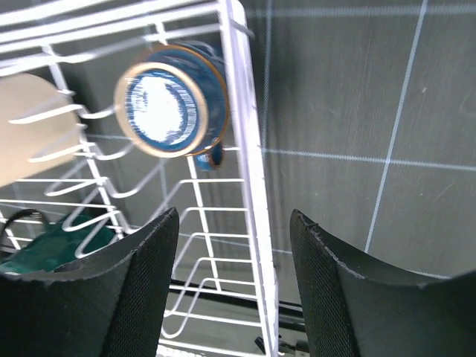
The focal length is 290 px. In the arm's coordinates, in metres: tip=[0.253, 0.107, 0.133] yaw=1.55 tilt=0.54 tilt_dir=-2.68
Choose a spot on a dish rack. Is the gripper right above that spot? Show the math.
Dish rack: pixel (40, 37)
Going straight down, the gripper lands at: (273, 146)
Offset right in the image ≈ -0.223 m
Offset up in the image ≈ 0.089 m
Image right, in the arm's axes = (cos(yaw), sin(yaw)) = (cos(1.55), sin(1.55)) = (0.021, 1.000)
Image up, in the arm's axes = (-sin(yaw), cos(yaw)) = (-1.000, 0.021)
Move = offset right × image right + offset up × image up = -0.223 × (0.021, 1.000) + 0.089 × (-1.000, 0.021) = (-0.094, -0.221) m
Goal = tip + move = (0.253, 0.107) + (-0.094, -0.221) = (0.159, -0.114) m
Length of the move = √((-0.094)² + (-0.221)²) = 0.240 m
Lined up (within 0.02 m)? 0.240 ≥ 0.02, so no
